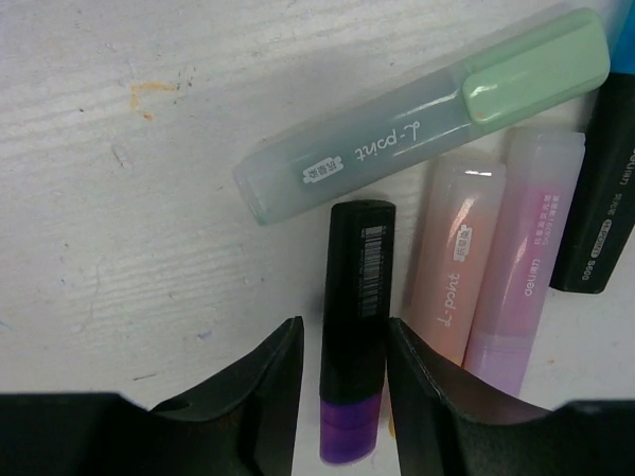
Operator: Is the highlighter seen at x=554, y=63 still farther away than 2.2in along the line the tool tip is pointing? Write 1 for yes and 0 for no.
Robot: 0
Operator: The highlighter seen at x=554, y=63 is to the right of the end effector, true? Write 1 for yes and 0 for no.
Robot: 1
